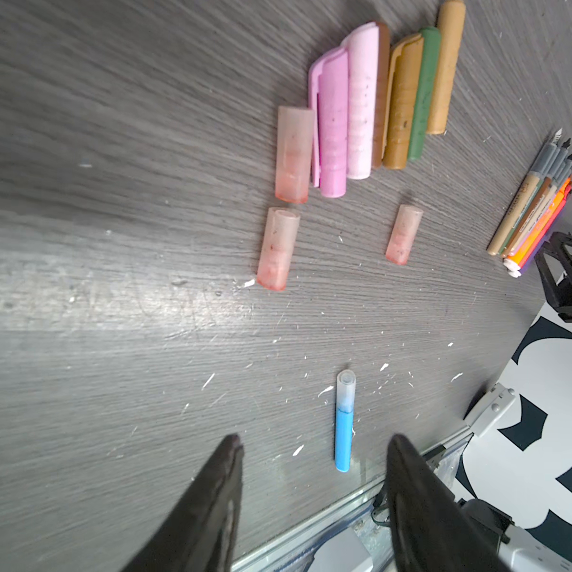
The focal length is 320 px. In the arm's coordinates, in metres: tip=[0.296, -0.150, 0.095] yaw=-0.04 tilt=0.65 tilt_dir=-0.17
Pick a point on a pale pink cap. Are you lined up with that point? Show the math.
Pale pink cap: pixel (283, 221)
Going straight down, the gripper lands at: (198, 306)
Gap right in the picture ≈ 0.042 m
Gap up in the picture ≈ 0.035 m
Picture right, in the arm's axes = (cos(yaw), sin(yaw)) = (cos(-0.04), sin(-0.04)) = (0.999, -0.040)
Picture up, in the arm's axes = (-sin(yaw), cos(yaw)) = (0.040, 0.999)
Move = gap right × picture right + gap up × picture up = 0.042 × (0.999, -0.040) + 0.035 × (0.040, 0.999) = (0.043, 0.033) m
New position = tip + move = (0.296, -0.150) + (0.043, 0.033) = (0.339, -0.117) m
Distance to move = √(0.043² + 0.033²) = 0.054 m
Lined up (within 0.02 m)? 0.054 ≥ 0.02, so no
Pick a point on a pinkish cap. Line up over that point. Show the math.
Pinkish cap: pixel (296, 117)
Going straight down, the gripper lands at: (198, 306)
Gap right in the picture ≈ 0.048 m
Gap up in the picture ≈ 0.076 m
Picture right, in the arm's axes = (cos(yaw), sin(yaw)) = (cos(-0.04), sin(-0.04)) = (0.999, -0.040)
Picture up, in the arm's axes = (-sin(yaw), cos(yaw)) = (0.040, 0.999)
Move = gap right × picture right + gap up × picture up = 0.048 × (0.999, -0.040) + 0.076 × (0.040, 0.999) = (0.051, 0.074) m
New position = tip + move = (0.296, -0.150) + (0.051, 0.074) = (0.347, -0.076) m
Distance to move = √(0.051² + 0.074²) = 0.090 m
Lined up to begin with (within 0.02 m)? 0.090 ≥ 0.02, so no
